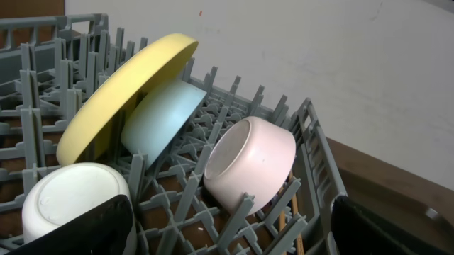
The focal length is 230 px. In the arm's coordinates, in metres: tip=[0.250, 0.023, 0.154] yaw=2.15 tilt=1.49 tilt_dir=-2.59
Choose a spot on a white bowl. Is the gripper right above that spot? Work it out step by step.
White bowl: at (250, 163)
Spot straight below the gripper: below the picture
Gap right in the picture ≈ 0.044 m
Gap up in the picture ≈ 0.109 m
Picture right, in the arm's axes = (cos(yaw), sin(yaw)) = (cos(2.15), sin(2.15)) = (-0.547, 0.837)
Picture up, in the arm's axes = (-sin(yaw), cos(yaw)) = (-0.837, -0.547)
Move = gap right · picture right + gap up · picture up = 0.044 · (-0.547, 0.837) + 0.109 · (-0.837, -0.547) = (-0.115, -0.023) m
New position = tip + move = (0.250, 0.023) + (-0.115, -0.023) = (0.135, 0.000) m
Distance to move = √((-0.115)² + (-0.023)²) = 0.117 m
Lined up (within 0.02 m)? 0.117 ≥ 0.02, so no
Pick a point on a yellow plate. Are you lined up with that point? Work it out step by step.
Yellow plate: at (157, 64)
Spot straight below the gripper: below the picture
Gap right in the picture ≈ -0.061 m
Gap up in the picture ≈ 0.110 m
Picture right, in the arm's axes = (cos(yaw), sin(yaw)) = (cos(2.15), sin(2.15)) = (-0.547, 0.837)
Picture up, in the arm's axes = (-sin(yaw), cos(yaw)) = (-0.837, -0.547)
Move = gap right · picture right + gap up · picture up = -0.061 · (-0.547, 0.837) + 0.110 · (-0.837, -0.547) = (-0.059, -0.111) m
New position = tip + move = (0.250, 0.023) + (-0.059, -0.111) = (0.191, -0.088) m
Distance to move = √((-0.059)² + (-0.111)²) = 0.126 m
Lined up (within 0.02 m)? 0.126 ≥ 0.02, so no
